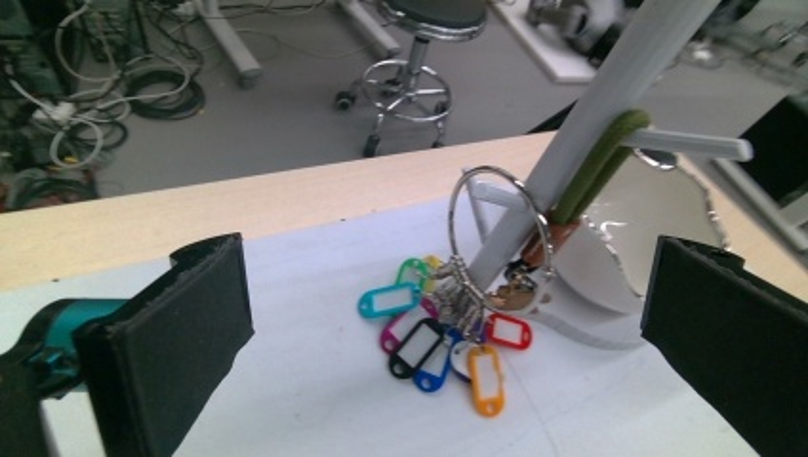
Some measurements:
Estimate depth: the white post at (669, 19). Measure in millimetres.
about 139 mm
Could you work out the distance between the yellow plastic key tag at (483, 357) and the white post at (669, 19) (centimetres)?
about 22.3 cm
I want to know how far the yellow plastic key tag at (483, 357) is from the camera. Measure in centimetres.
about 28.9 cm
